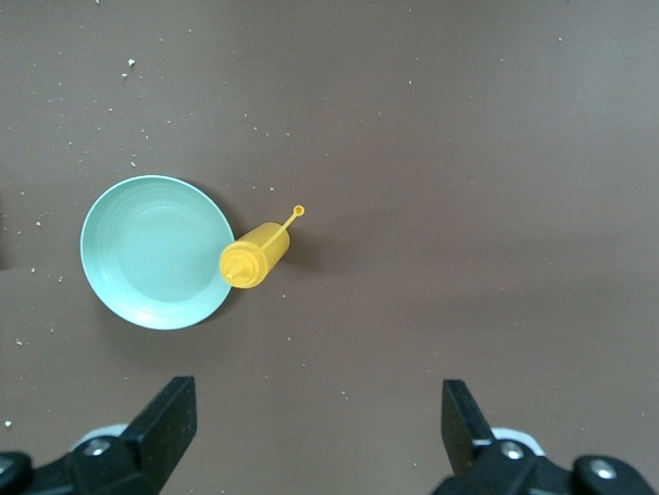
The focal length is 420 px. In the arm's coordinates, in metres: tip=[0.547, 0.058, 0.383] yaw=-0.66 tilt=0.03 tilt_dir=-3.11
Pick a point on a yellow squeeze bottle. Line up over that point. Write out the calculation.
Yellow squeeze bottle: at (247, 260)
Going straight down, the gripper lands at: (347, 241)
Offset right in the image ≈ -0.091 m
Offset up in the image ≈ 0.006 m, after correcting for the viewing angle (in raw pixels, the point is below the landing spot)
Image right, in the arm's axes = (cos(yaw), sin(yaw)) = (cos(-0.66), sin(-0.66)) = (0.790, -0.613)
Image up, in the arm's axes = (-sin(yaw), cos(yaw)) = (0.613, 0.790)
Move = offset right × image right + offset up × image up = -0.091 × (0.790, -0.613) + 0.006 × (0.613, 0.790) = (-0.068, 0.061) m
Target = tip + move = (0.547, 0.058) + (-0.068, 0.061) = (0.479, 0.119) m
Length of the move = √((-0.068)² + 0.061²) = 0.091 m
Already lined up (within 0.02 m)? 0.091 ≥ 0.02, so no
